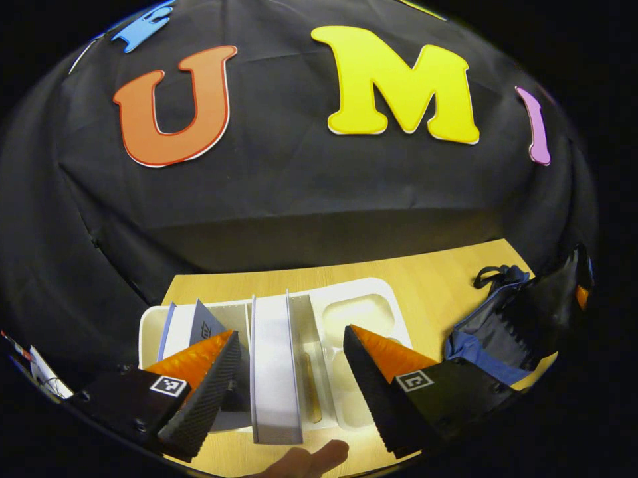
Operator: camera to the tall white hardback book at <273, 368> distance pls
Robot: around 12.1 cm
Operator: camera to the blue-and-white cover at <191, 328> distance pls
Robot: around 14.2 cm
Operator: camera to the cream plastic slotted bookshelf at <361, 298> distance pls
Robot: around 24.8 cm
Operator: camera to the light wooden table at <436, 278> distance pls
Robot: around 48.0 cm
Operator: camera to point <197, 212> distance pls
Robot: around 39.3 cm
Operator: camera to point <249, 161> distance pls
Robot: around 35.4 cm
